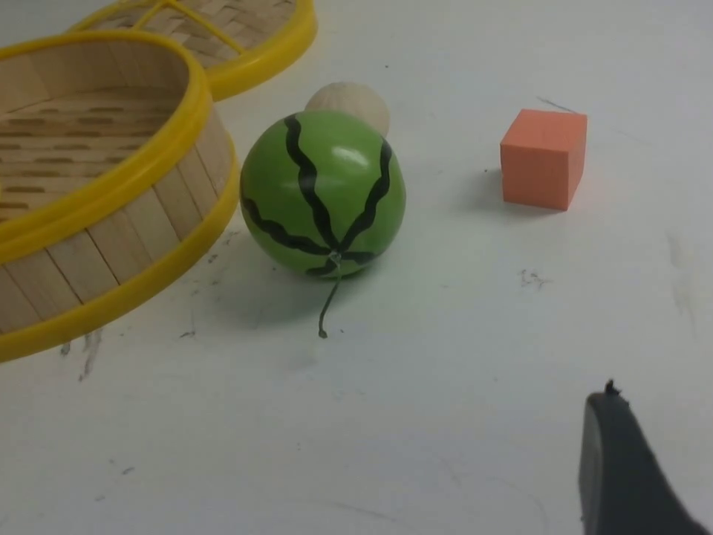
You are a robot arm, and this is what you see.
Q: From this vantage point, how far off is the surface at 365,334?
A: The depth is 293 mm.
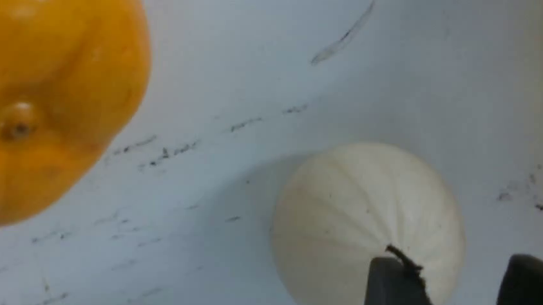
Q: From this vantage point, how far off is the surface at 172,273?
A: The depth is 174 mm.
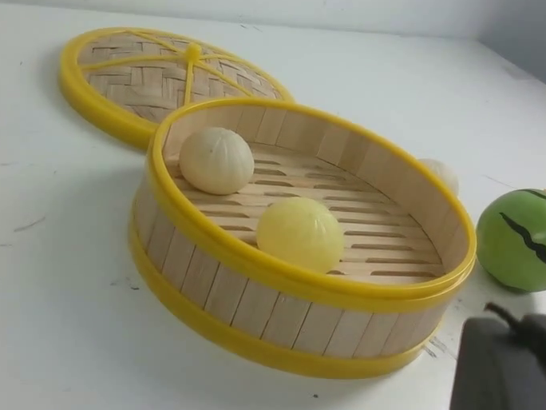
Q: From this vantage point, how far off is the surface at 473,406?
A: The depth is 108 mm.
